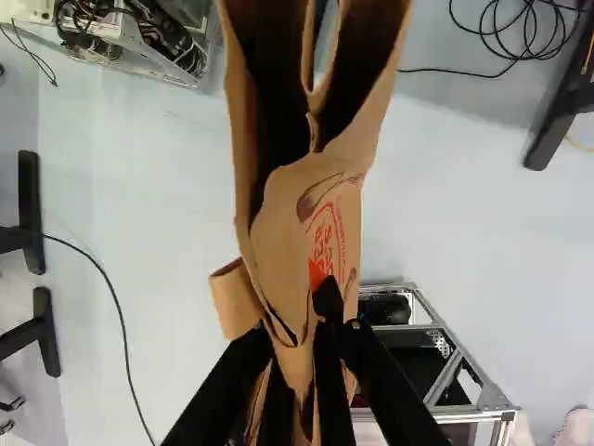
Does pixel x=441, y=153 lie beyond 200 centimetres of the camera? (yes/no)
no

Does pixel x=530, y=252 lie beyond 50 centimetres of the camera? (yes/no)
yes

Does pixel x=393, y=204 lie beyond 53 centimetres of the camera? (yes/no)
yes

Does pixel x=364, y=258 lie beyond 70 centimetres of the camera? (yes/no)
yes

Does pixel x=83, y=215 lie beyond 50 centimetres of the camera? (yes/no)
yes

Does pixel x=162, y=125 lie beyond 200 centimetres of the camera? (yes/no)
no

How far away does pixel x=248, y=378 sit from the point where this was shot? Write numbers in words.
eleven centimetres

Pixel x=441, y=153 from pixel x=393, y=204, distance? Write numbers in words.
twenty-four centimetres

